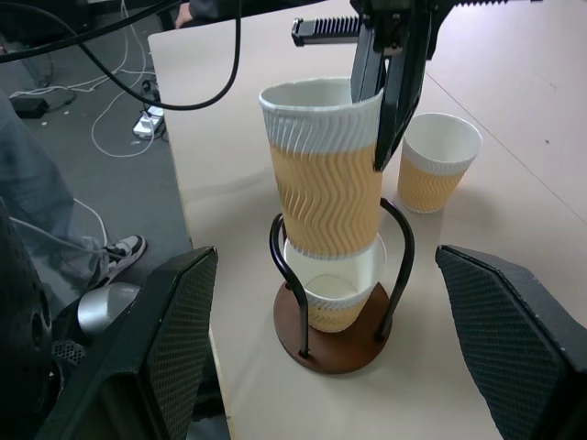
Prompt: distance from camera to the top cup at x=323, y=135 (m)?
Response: ~0.16 metres

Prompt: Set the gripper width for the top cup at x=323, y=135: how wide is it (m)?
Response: ~0.05 metres

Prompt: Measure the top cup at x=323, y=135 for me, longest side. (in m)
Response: ~0.10 metres

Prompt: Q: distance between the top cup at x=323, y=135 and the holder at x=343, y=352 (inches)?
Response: ~8 inches

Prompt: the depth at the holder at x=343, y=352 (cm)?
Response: ~30 centimetres

